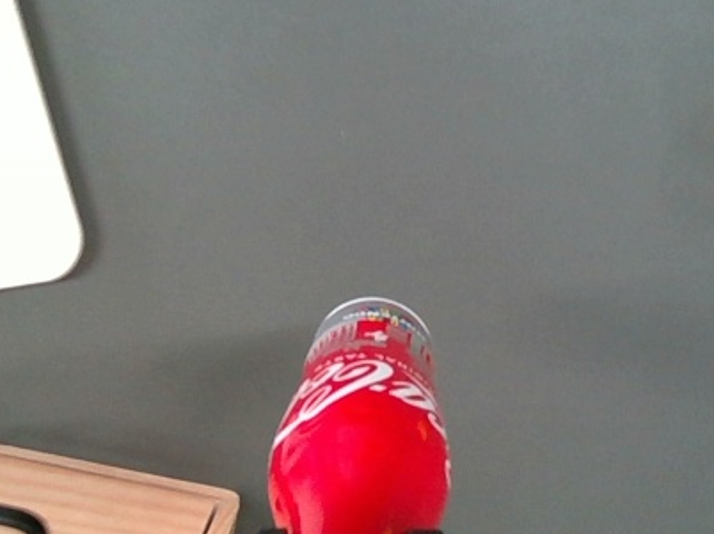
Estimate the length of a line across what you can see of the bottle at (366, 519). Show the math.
True span ≈ 3.8 cm
Endpoints: (276, 519), (439, 519)
Span in pixels = 439 - 276 = 163 px
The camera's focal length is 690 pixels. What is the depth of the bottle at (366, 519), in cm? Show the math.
Distance = focal length × true span / span in pixels = 690 × 3.8 / 163 = 16.1 cm
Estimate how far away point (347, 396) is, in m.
0.179
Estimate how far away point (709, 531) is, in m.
0.552
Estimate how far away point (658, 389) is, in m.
0.515
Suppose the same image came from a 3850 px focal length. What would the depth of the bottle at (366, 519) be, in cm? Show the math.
Distance = focal length × true span / span in pixels = 3850 × 3.8 / 163 = 89.8 cm
